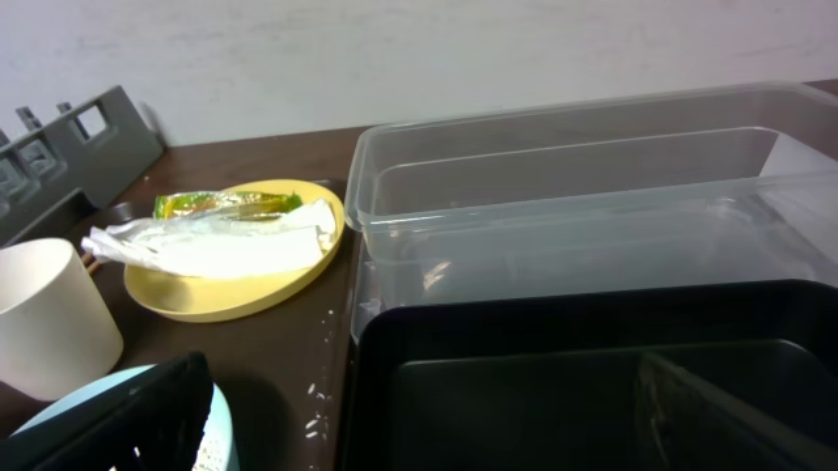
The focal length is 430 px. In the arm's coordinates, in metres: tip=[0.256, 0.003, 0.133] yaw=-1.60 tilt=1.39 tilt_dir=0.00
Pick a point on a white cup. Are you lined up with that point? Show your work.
White cup: at (59, 334)
Where the gripper would land if it went straight down: below the picture
Error right in the picture ≈ -0.221 m
Error up in the picture ≈ 0.108 m
Picture right, in the arm's axes = (cos(yaw), sin(yaw)) = (cos(-1.60), sin(-1.60)) = (-0.029, -1.000)
Picture up, in the arm's axes = (-sin(yaw), cos(yaw)) = (1.000, -0.029)
Move = error right · picture right + error up · picture up = -0.221 · (-0.029, -1.000) + 0.108 · (1.000, -0.029) = (0.114, 0.218) m
Target = tip + move = (0.256, 0.003) + (0.114, 0.218) = (0.370, 0.221) m
Length of the move = √(0.114² + 0.218²) = 0.246 m
Lined up (within 0.02 m)? 0.246 ≥ 0.02, so no
